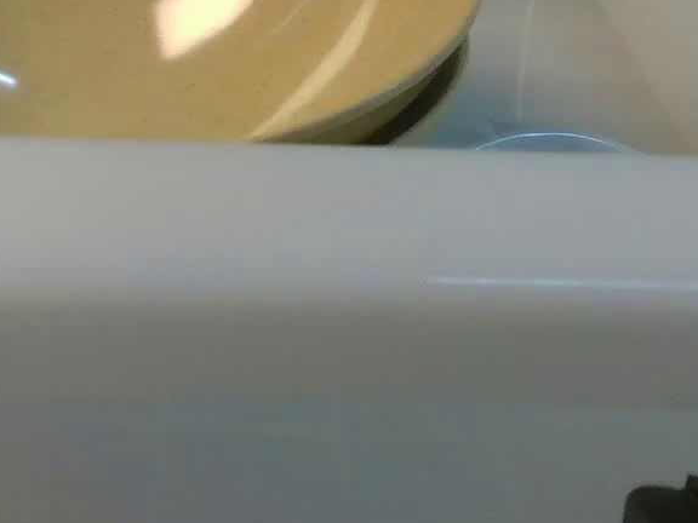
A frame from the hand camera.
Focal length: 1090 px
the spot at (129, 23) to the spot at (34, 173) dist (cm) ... 26.8
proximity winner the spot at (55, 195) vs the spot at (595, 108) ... spot at (55, 195)
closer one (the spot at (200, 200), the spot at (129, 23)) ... spot at (200, 200)
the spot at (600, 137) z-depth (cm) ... 45.0
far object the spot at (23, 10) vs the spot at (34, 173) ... spot at (23, 10)
